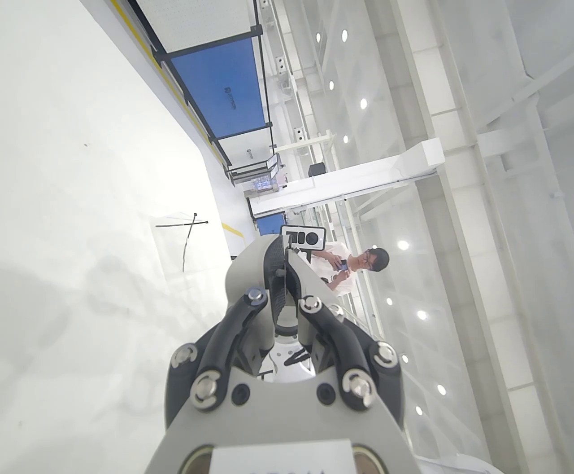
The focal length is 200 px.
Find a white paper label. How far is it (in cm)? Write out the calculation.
Position in the image: (317, 456)
Opposite edges: (211, 456), (352, 456)
Span in the image = 352 - 211 = 141 px
Real span ≈ 3.7 cm
Depth = focal length × real span / span in the image = 200 × 3.7 / 141 = 5.2 cm
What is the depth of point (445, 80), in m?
2.645
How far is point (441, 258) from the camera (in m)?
3.357
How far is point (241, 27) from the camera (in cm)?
153.6
